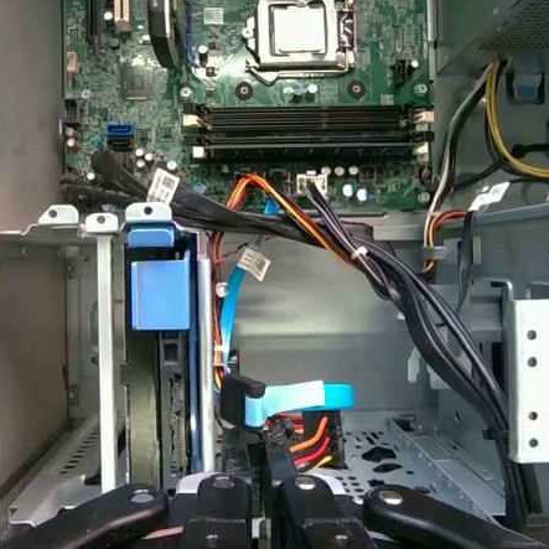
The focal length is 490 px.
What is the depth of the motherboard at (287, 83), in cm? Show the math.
Actual size ~ 24.4 cm
Edges: (66, 83), (429, 83)
Size in the image = 429 - 66 = 363 px
Depth = focal length * actual size / size in the image = 490 * 24.4 / 363 = 32.9 cm
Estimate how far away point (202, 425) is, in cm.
19.6
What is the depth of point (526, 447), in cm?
18.0
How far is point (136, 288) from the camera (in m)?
0.185
